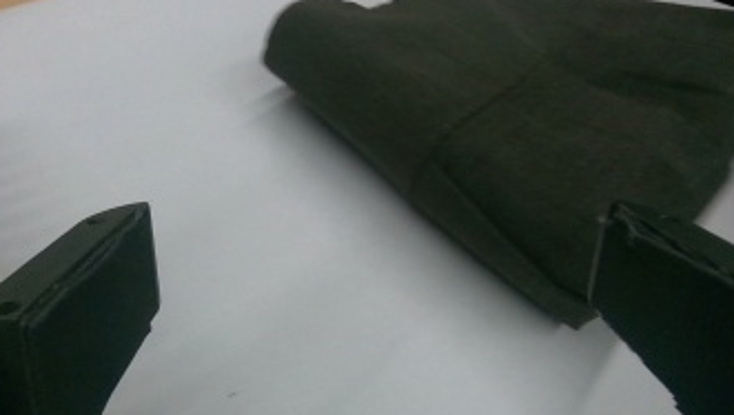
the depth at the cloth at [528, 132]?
25.0 centimeters
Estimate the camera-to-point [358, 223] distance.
25.3 centimeters
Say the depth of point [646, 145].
24.9 centimeters
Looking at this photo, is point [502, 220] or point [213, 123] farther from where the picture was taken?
Point [213, 123]
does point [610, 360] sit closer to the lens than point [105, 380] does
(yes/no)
No
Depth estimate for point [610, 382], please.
21.4 centimeters
